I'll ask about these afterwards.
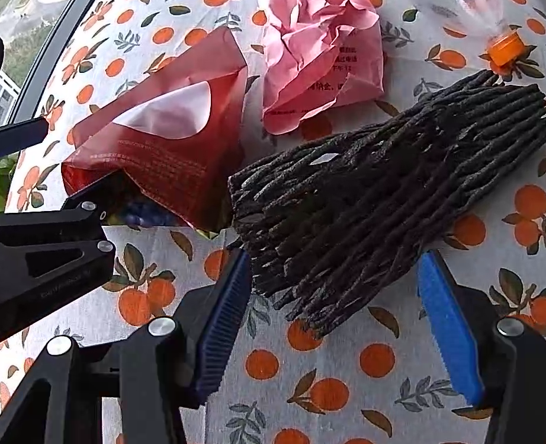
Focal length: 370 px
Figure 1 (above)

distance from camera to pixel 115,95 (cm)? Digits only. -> 28.7
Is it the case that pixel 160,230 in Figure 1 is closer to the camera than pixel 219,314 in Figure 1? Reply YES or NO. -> NO
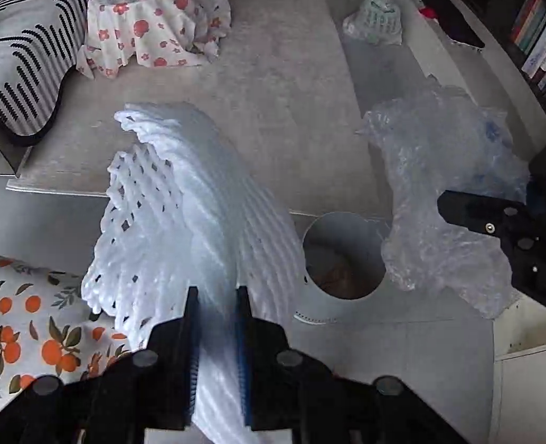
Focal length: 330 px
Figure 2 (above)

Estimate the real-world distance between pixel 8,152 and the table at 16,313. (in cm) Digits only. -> 95.4
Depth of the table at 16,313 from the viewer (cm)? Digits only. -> 26.6
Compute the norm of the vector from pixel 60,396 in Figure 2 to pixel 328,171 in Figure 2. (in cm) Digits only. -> 117.8
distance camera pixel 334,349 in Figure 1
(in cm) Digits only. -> 20.5
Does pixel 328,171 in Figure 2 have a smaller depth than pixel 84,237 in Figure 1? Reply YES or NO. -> NO
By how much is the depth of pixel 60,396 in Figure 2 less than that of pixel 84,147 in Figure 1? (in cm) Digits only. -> 12.9
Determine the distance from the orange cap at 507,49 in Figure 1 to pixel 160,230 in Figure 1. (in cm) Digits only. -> 28.6
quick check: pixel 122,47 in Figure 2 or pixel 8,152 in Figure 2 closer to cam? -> pixel 8,152 in Figure 2
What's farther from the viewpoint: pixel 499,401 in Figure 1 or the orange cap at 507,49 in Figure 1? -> orange cap at 507,49 in Figure 1
